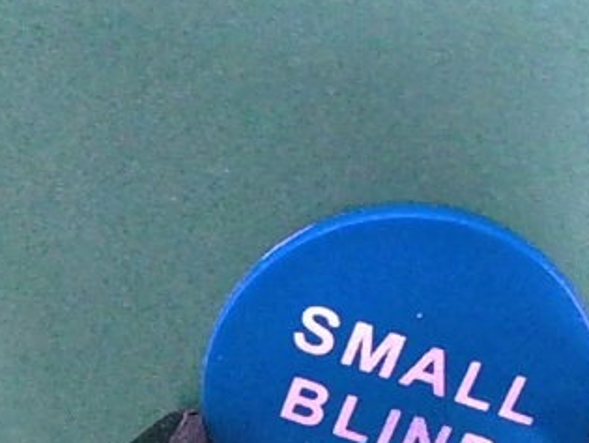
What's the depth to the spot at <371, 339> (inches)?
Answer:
3.4
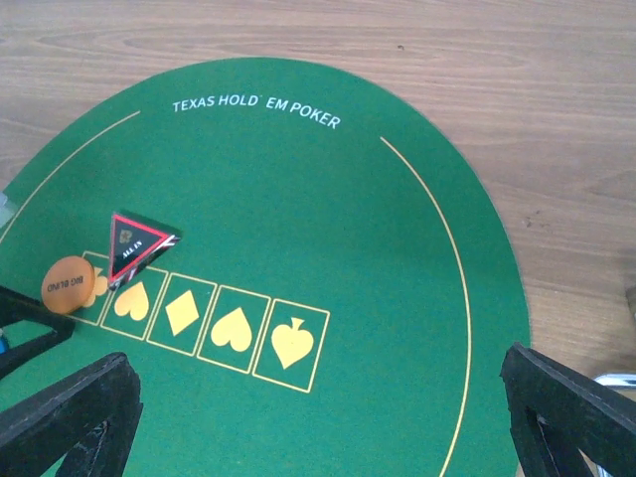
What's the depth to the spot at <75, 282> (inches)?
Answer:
12.7
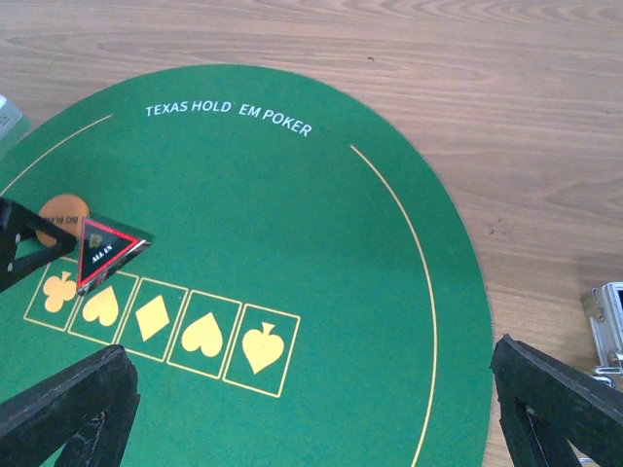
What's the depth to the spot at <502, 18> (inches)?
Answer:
13.0
